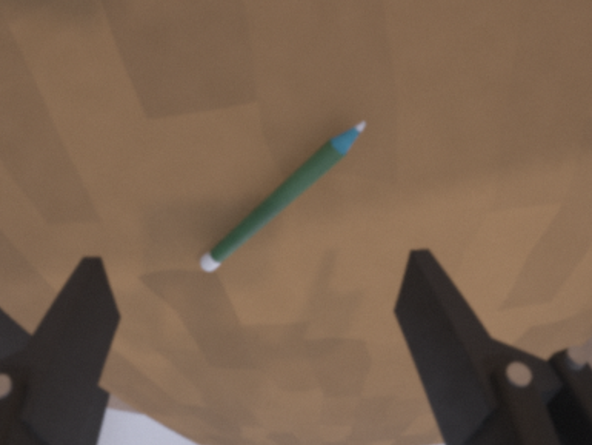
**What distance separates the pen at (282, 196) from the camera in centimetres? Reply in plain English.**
12.5 centimetres or so.

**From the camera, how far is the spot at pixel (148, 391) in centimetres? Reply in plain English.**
Close to 34.4 centimetres.

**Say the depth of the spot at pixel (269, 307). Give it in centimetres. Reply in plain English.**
Roughly 19.3 centimetres from the viewpoint.

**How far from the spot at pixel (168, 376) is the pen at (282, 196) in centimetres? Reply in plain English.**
Somewhere around 24.9 centimetres.

